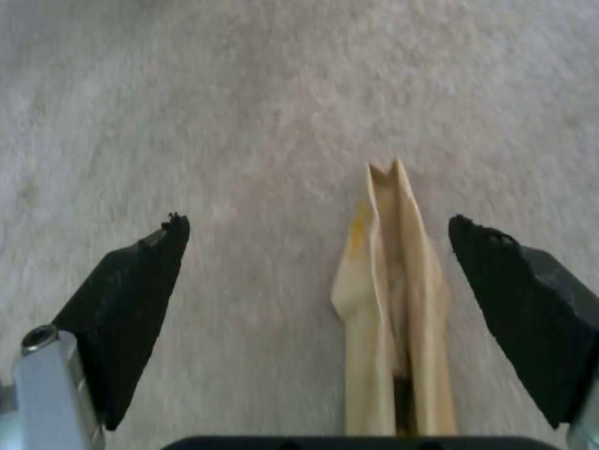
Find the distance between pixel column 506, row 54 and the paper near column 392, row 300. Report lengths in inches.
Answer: 9.1 inches
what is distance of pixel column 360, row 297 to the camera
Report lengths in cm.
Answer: 20.6 centimeters
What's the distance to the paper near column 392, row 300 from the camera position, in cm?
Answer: 18.7 centimeters
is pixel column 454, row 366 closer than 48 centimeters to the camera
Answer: yes
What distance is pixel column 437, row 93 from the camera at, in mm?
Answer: 287 millimeters
